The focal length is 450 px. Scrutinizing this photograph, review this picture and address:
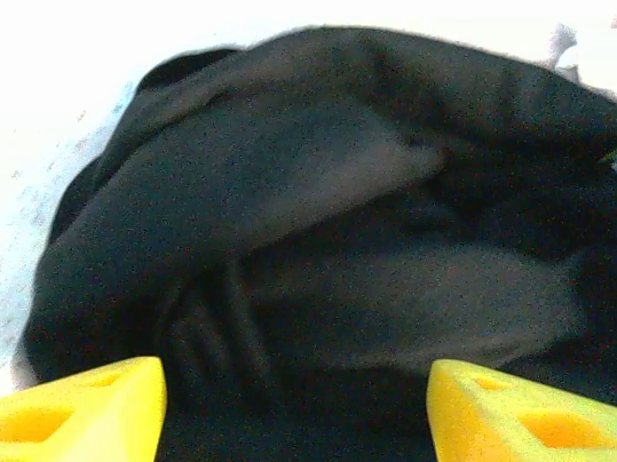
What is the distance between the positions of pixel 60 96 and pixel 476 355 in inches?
7.58

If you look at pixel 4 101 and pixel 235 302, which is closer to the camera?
pixel 235 302

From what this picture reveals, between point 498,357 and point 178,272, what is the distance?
96 millimetres

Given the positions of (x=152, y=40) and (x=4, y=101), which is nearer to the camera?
(x=4, y=101)

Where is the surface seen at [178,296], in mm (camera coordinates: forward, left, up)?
(133, 39, -20)

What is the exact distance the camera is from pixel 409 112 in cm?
17.3

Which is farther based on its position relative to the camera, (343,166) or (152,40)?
(152,40)

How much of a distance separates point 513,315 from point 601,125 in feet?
0.293

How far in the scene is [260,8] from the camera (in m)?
0.260

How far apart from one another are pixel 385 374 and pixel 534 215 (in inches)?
3.47

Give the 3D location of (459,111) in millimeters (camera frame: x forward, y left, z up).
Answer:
(171, -58, 46)

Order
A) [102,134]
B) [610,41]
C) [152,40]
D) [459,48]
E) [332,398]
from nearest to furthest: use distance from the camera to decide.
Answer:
[332,398], [459,48], [102,134], [152,40], [610,41]

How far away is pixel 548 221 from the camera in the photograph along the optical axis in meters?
0.166

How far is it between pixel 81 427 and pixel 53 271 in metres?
0.076

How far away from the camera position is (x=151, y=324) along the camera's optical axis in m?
0.132

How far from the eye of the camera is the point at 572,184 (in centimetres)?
17.4

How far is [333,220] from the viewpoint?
0.148m

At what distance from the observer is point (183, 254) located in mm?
122

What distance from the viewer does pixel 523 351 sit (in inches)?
5.36

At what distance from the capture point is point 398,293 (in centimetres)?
13.4

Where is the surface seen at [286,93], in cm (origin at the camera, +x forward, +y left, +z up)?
(15.6, 0.8, 4.9)

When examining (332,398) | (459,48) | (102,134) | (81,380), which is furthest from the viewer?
(102,134)

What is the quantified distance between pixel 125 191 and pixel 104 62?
0.105 m
